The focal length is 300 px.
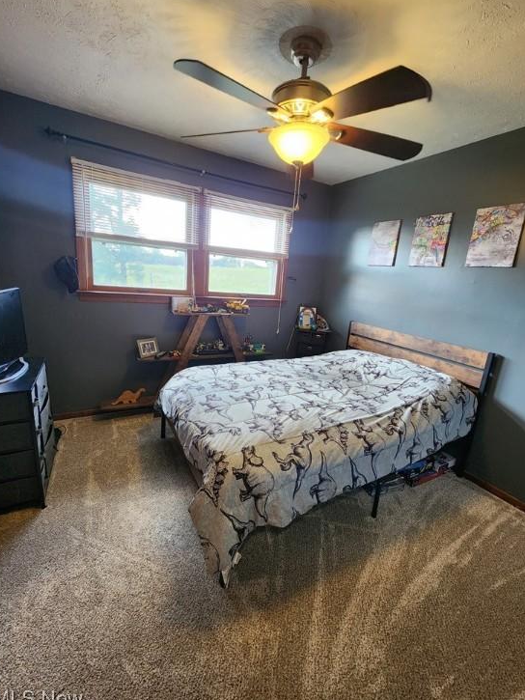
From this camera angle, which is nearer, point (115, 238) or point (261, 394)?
point (261, 394)

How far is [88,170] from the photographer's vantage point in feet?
8.48

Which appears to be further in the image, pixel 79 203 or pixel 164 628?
pixel 79 203

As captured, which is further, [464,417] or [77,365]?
[77,365]

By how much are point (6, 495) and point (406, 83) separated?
2.86 metres

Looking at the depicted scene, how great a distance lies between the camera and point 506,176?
7.32 feet

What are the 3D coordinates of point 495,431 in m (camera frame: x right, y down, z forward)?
(1.83, 0.63, 2.36)

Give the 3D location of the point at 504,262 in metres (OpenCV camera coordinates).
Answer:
(1.83, -0.67, 2.26)

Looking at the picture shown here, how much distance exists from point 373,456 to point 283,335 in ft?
7.74

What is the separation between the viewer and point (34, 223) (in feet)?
8.23

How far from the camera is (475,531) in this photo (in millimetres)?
1962

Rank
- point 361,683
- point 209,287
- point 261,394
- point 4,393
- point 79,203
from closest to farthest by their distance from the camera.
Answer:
point 361,683 → point 4,393 → point 261,394 → point 79,203 → point 209,287

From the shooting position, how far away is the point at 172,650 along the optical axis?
1.23 metres

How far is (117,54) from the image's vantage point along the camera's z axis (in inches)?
68.0

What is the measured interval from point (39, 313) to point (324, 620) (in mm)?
3006

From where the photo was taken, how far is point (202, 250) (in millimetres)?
3199

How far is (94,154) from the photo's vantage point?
259 centimetres

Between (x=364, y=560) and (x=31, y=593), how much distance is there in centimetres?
166

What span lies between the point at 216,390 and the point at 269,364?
31.3 inches

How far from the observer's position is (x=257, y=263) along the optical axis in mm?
3572

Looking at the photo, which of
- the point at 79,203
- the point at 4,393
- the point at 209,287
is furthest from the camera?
the point at 209,287

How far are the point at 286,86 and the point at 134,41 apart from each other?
0.92 m

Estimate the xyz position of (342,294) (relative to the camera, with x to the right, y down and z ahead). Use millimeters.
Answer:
(990, -698, 3740)
